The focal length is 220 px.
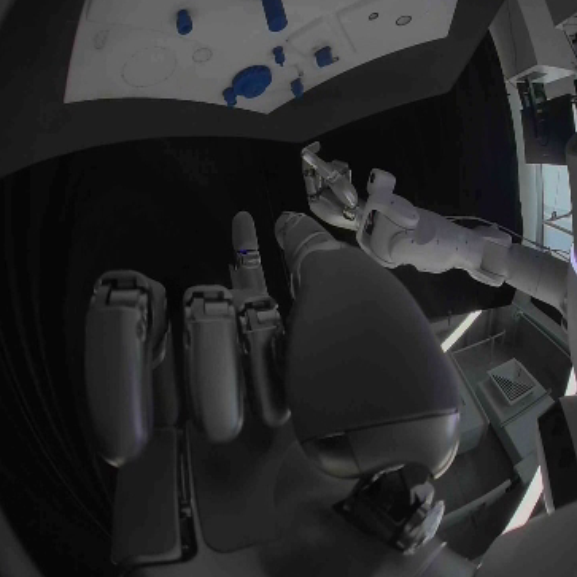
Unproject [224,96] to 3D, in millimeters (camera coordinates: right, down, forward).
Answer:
(-102, -239, 271)

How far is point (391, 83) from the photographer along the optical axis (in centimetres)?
39.0

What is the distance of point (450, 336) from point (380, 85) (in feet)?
6.272

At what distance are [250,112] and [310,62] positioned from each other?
0.174 m

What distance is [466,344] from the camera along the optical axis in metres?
2.316

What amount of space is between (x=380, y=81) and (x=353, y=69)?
129 millimetres

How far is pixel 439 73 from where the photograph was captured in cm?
33.6

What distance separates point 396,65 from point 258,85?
29.5 centimetres

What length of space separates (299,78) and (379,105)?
401 millimetres

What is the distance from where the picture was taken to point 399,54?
0.262 meters

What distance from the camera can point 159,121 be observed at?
275mm

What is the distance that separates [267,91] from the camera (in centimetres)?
31.8

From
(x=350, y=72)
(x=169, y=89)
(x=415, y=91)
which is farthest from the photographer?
(x=415, y=91)

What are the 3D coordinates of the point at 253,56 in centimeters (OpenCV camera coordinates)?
(-4.9, -24.4, 21.3)

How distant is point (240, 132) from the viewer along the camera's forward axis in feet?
1.571

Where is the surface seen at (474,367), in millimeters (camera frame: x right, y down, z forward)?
(2449, 902, 2135)

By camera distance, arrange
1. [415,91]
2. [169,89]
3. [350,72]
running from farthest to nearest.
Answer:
[415,91]
[350,72]
[169,89]

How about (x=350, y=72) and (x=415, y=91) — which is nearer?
(x=350, y=72)

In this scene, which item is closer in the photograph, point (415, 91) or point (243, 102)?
point (243, 102)

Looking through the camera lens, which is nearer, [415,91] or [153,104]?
[153,104]

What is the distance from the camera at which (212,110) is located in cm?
31.9

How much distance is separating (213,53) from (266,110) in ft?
0.761

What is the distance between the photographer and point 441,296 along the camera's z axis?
1.178 m
